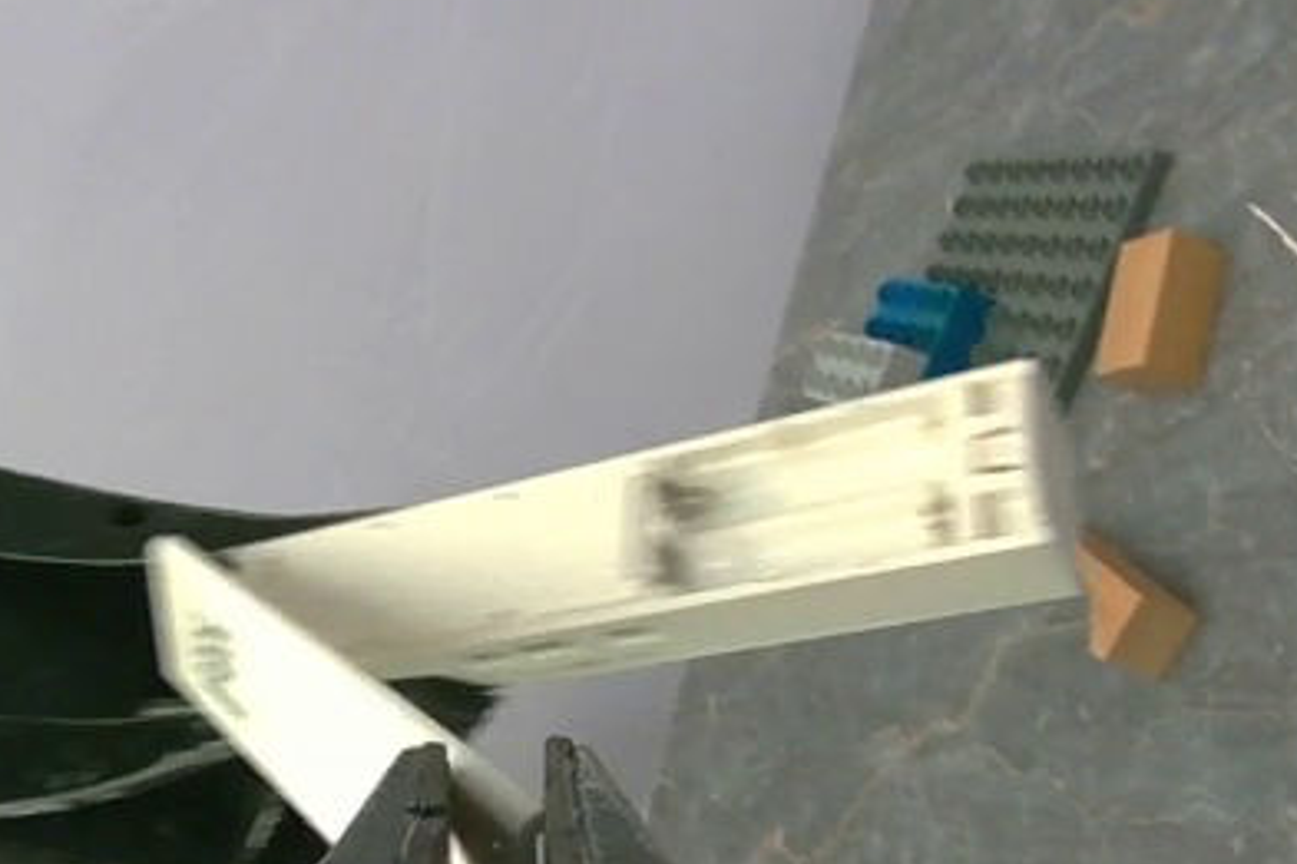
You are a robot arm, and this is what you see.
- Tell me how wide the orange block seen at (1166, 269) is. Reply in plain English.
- Probably around 0.035 metres.
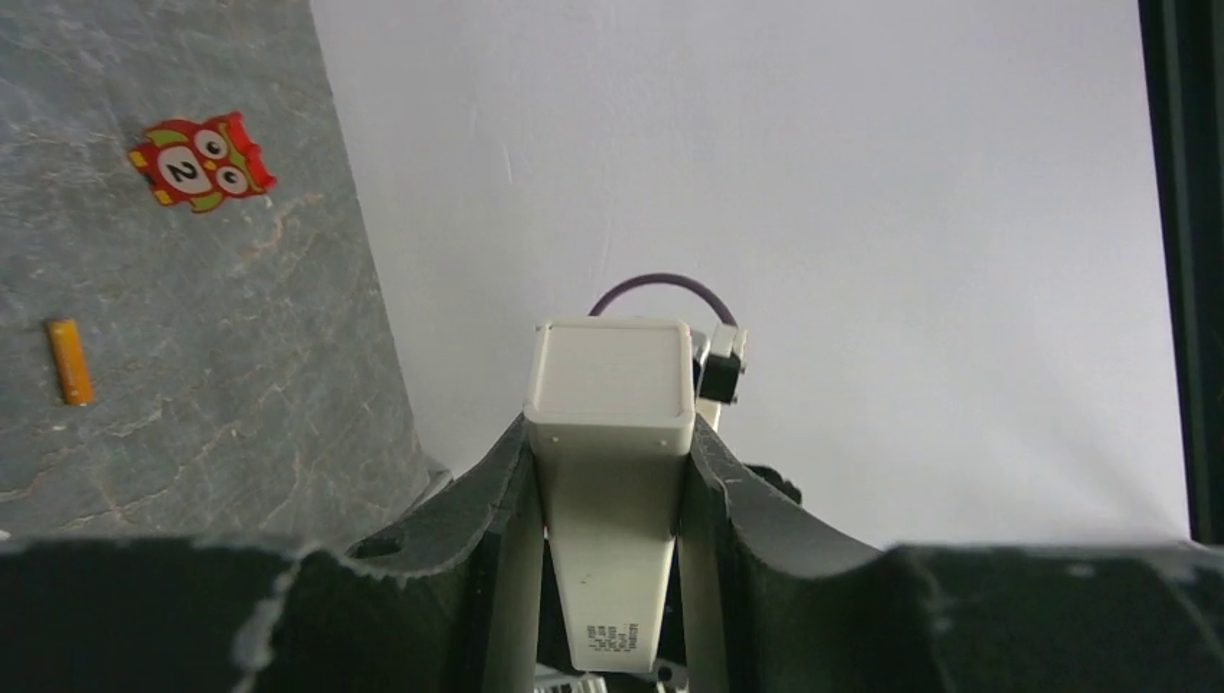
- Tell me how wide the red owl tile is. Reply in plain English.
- Probably around 0.071 metres.
